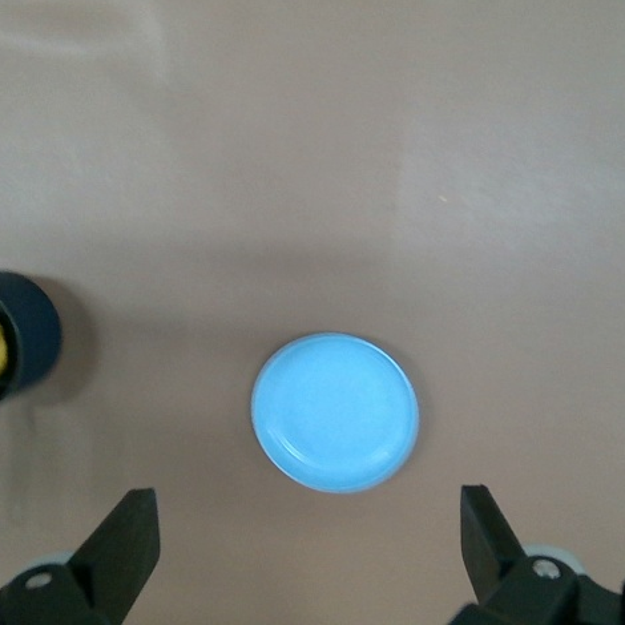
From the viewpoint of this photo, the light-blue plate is 63.1 cm away.
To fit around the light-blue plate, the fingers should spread 20.3 cm.
